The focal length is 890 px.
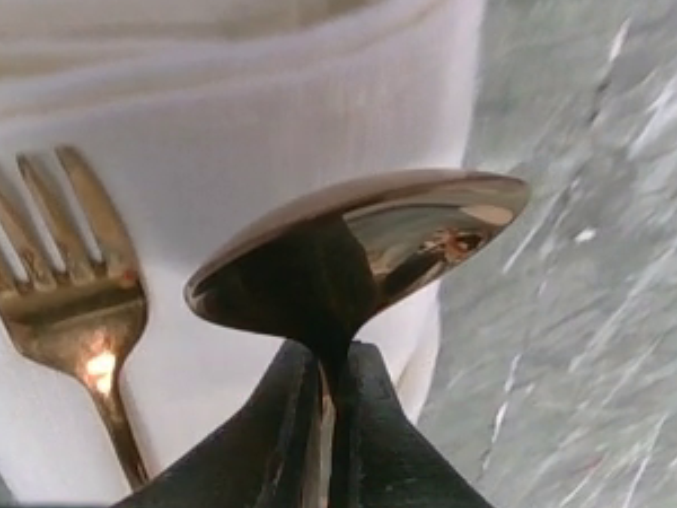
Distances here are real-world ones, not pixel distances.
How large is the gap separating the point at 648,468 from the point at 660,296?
11.6 centimetres

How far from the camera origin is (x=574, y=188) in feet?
0.667

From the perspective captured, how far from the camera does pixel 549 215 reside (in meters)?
0.207

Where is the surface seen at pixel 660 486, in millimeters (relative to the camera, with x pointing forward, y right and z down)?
(360, 133, 96)

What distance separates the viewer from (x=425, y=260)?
0.123 metres

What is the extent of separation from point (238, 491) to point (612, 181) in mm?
151

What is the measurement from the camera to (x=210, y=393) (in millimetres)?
175

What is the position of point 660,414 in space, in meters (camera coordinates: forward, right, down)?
(0.311, 0.115, 0.057)

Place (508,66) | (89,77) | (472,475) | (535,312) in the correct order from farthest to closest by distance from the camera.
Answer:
(472,475) → (535,312) → (508,66) → (89,77)

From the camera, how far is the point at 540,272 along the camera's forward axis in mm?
221

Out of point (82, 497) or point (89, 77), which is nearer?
point (89, 77)

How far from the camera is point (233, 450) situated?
0.094 meters

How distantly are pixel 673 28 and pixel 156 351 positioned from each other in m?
0.122

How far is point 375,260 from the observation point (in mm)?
120

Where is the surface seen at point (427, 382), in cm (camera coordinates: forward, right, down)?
(23.1, 2.4, 3.4)

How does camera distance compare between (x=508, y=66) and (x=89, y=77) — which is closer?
(x=89, y=77)

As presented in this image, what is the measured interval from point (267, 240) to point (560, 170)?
0.103m

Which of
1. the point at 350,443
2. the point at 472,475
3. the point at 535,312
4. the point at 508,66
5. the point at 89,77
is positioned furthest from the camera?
the point at 472,475

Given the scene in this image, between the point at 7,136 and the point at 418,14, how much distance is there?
0.057 meters

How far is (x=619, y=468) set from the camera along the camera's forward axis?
329 millimetres

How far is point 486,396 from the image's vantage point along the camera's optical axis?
0.828 feet

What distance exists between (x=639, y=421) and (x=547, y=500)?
0.150ft

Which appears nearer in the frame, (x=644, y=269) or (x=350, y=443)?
(x=350, y=443)
